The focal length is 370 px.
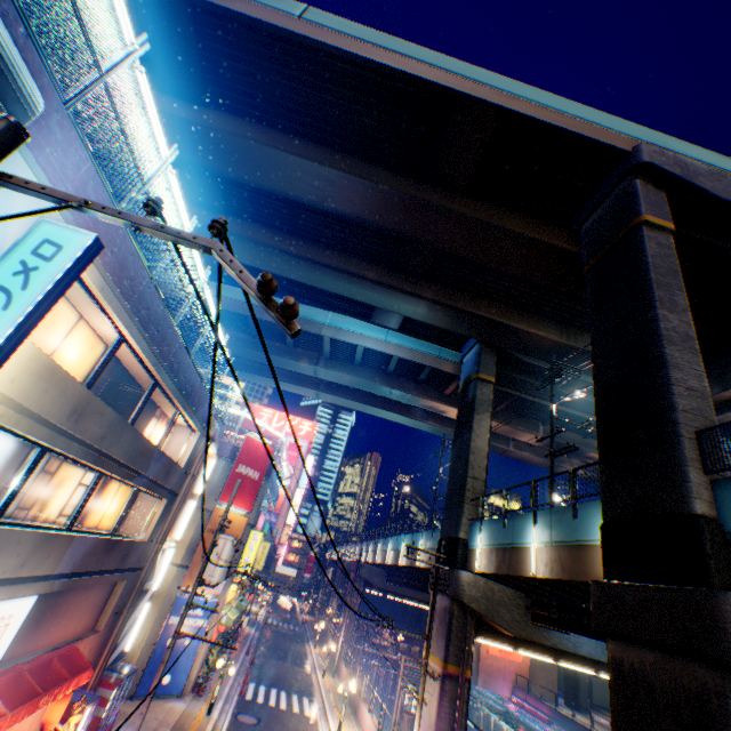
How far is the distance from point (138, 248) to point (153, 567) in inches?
521

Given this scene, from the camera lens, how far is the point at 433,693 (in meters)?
18.0

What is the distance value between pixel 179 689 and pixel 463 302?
27415 millimetres

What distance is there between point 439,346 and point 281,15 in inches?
954

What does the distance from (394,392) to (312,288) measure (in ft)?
40.8

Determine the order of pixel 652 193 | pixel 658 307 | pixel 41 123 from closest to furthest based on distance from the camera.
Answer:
1. pixel 41 123
2. pixel 658 307
3. pixel 652 193

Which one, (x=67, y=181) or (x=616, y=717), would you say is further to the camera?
(x=616, y=717)

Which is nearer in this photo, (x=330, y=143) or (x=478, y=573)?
(x=330, y=143)

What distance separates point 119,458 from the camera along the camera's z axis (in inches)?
418

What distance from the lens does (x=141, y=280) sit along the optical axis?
9.06 meters

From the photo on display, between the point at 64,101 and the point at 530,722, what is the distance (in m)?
46.0

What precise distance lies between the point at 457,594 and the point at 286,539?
188 ft

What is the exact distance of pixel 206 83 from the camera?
17812 mm

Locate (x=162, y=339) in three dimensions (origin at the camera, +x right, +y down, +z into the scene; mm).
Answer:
(-6080, -771, 10961)

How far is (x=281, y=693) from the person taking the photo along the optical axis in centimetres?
2420

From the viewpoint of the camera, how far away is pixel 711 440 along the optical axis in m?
9.85

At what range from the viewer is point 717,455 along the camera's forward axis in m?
9.67

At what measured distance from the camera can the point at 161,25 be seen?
15.9 metres

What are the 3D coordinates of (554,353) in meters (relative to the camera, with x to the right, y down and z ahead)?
(13.43, -0.85, 25.97)

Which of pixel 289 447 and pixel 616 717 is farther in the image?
pixel 289 447

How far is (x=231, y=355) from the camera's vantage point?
39750 millimetres

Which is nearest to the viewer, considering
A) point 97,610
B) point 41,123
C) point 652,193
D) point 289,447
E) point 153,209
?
point 153,209

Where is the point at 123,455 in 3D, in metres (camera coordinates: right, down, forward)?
(-7.13, 2.65, 10.79)
